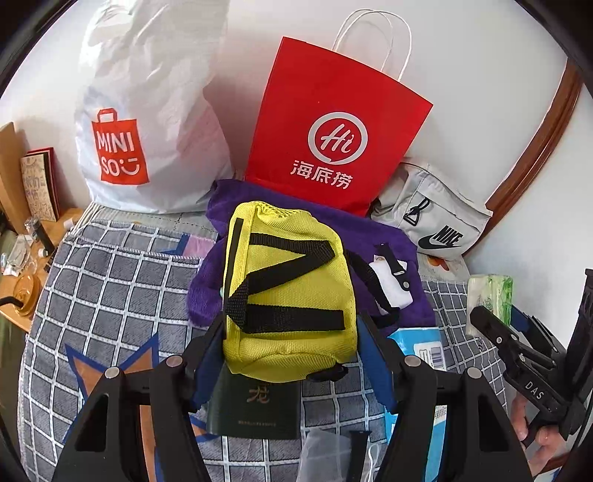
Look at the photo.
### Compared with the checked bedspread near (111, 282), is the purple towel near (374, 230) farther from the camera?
yes

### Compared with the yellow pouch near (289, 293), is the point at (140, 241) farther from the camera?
yes

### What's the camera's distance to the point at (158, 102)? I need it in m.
I'd say 0.151 metres.

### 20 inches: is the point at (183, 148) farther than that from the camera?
no

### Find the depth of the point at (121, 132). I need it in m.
0.160 metres, roughly.

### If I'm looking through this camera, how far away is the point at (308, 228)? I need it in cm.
12.7 centimetres or so.

